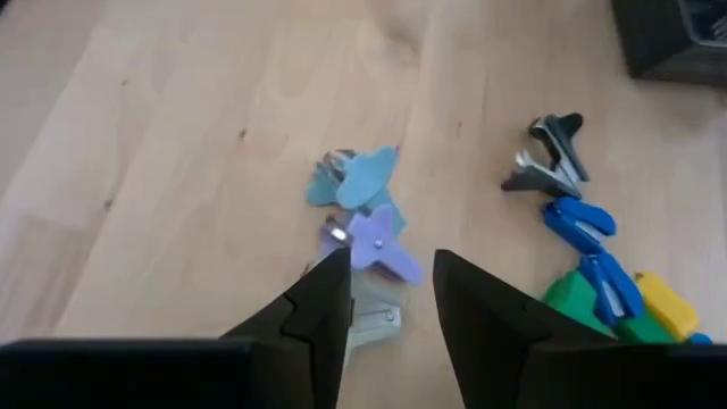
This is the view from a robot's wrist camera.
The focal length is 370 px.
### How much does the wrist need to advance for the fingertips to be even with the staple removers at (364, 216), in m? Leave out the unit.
0.058

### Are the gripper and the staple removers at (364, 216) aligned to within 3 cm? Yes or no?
Yes.

